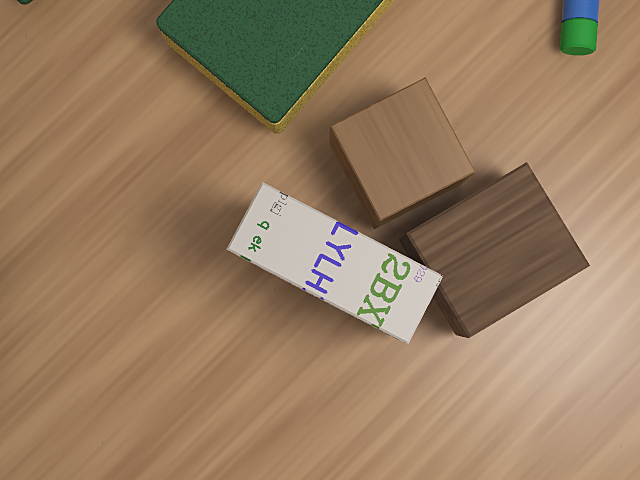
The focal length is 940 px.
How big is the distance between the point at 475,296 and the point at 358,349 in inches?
2.61

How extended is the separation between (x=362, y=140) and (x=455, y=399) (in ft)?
0.414

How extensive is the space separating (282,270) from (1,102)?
17.7cm

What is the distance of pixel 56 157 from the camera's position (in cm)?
43.2

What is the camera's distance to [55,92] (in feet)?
1.424

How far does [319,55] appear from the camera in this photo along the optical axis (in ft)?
1.321

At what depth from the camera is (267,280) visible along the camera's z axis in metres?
0.428

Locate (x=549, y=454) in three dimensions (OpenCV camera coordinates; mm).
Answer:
(103, 96, 422)

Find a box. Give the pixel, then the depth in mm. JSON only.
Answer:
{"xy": [334, 263], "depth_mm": 343}

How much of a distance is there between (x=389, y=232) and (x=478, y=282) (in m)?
0.058

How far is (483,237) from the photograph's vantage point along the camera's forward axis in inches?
15.27

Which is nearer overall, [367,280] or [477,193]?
[367,280]

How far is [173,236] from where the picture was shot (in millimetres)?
429

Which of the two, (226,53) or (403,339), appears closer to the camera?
(403,339)

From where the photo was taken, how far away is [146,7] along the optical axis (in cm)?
43.7

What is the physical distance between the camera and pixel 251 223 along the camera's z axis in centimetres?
34.4

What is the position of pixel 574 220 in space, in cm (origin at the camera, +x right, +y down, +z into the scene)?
(11.6, -0.9, 42.9)
